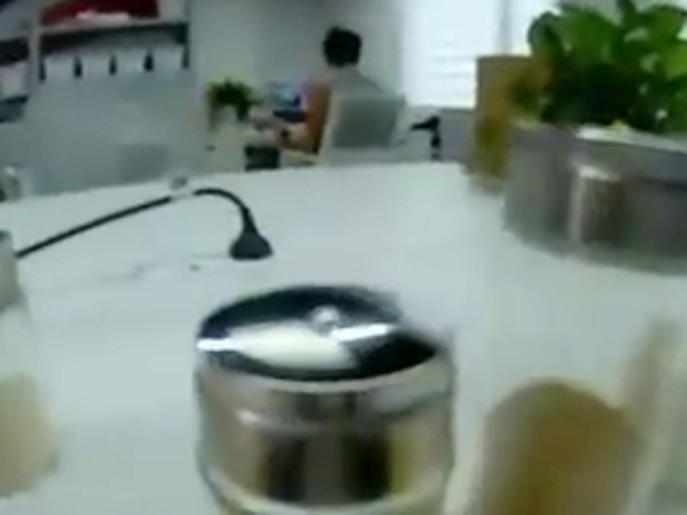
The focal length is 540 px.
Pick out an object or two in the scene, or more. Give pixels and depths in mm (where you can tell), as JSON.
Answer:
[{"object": "seasoning bottle", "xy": [321, 482], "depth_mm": 69}, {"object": "potted plant", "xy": [624, 67], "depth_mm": 709}, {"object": "black cable", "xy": [85, 226]}]

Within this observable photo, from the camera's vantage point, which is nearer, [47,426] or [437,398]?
[437,398]

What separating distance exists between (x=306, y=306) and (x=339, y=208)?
0.578 m

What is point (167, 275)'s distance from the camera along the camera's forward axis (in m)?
0.399

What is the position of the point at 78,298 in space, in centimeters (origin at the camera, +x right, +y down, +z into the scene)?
(-18.9, 2.5, 34.9)

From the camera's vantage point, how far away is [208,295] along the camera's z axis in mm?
357

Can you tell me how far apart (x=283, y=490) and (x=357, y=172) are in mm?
979

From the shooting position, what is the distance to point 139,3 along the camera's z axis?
14.370 feet

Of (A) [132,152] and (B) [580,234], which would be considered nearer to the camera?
(B) [580,234]

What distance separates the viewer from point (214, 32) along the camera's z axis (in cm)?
466.1

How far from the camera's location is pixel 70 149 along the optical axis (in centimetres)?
125.3

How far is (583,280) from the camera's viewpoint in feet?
0.328

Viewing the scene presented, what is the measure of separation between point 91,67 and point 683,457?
5041mm

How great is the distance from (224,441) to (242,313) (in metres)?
0.022

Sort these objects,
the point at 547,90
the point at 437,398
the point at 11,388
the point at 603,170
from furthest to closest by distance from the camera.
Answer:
the point at 547,90, the point at 11,388, the point at 603,170, the point at 437,398

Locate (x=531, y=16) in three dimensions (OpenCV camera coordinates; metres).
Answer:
(1.130, -1.482, 2.873)

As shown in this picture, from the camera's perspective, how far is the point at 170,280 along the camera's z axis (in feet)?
1.275

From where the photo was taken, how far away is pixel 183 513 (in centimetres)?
15.5
